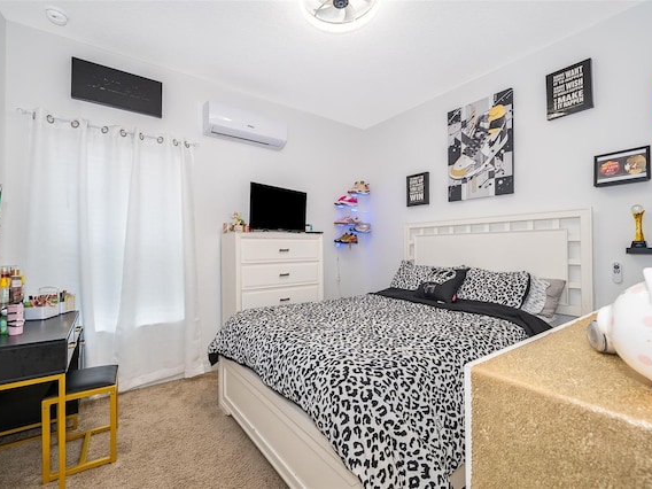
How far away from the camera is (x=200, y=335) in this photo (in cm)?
303

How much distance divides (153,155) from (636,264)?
12.2ft

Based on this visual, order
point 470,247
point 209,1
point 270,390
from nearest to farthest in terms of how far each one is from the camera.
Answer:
point 270,390 < point 209,1 < point 470,247

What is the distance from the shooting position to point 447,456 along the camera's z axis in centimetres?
111

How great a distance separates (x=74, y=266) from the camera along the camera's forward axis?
98.5 inches

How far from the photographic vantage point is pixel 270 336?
1.72 meters

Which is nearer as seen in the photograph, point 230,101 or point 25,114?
point 25,114

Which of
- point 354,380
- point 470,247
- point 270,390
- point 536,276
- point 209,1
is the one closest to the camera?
point 354,380

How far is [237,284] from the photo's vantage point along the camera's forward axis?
292 cm

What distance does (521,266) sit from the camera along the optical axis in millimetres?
2639

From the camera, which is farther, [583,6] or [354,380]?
[583,6]

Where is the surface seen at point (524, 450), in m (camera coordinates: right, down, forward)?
(0.29, 0.30, 0.47)

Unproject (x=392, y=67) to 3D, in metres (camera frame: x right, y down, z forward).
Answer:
(0.58, -1.56, 2.85)

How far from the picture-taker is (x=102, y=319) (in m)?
2.61

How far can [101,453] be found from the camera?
185 cm

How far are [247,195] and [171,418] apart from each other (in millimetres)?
2059

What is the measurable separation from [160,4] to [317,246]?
7.42ft

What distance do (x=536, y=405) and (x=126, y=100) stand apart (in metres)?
3.29

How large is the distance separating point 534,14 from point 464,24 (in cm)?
46

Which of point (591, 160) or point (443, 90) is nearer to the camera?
point (591, 160)

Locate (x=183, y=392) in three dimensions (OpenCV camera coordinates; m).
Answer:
(-1.14, 1.17, 2.62)

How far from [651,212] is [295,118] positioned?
3201 millimetres

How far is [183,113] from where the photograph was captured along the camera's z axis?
3.03 meters
